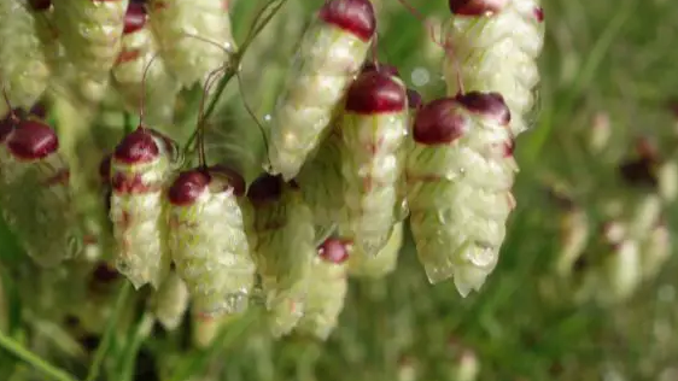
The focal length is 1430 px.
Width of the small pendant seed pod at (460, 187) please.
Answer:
about 0.008m
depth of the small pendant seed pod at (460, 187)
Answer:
about 0.113m
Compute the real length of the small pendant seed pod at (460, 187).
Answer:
about 0.016m
